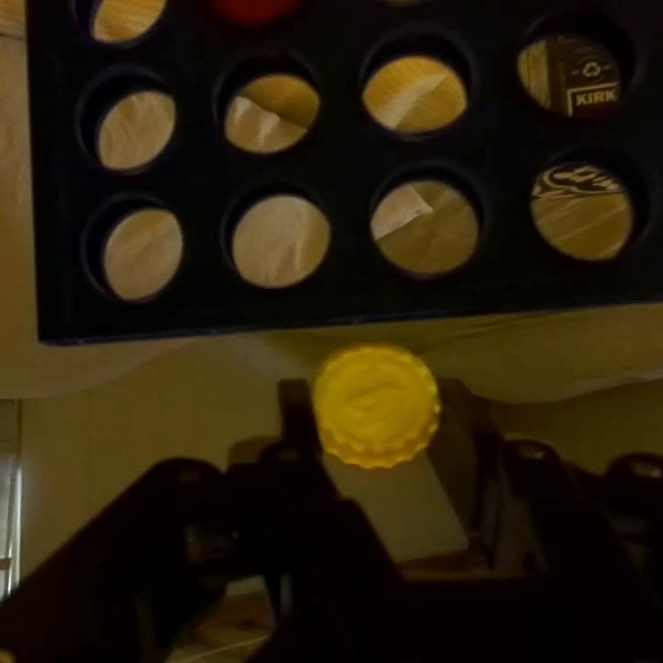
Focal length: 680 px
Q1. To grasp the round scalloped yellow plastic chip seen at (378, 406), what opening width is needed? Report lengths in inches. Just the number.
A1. 1.1

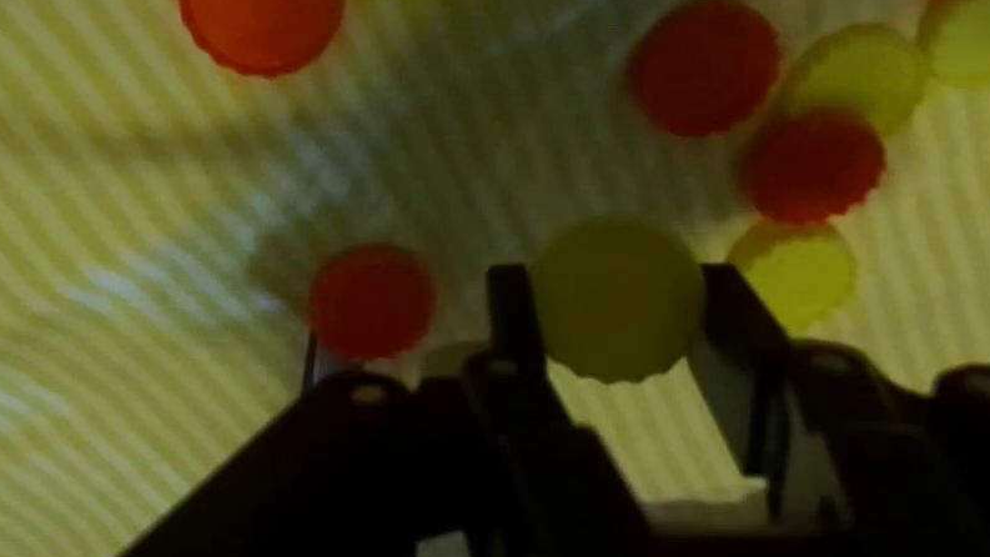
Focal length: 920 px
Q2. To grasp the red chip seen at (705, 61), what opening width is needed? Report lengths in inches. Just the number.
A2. 1.2

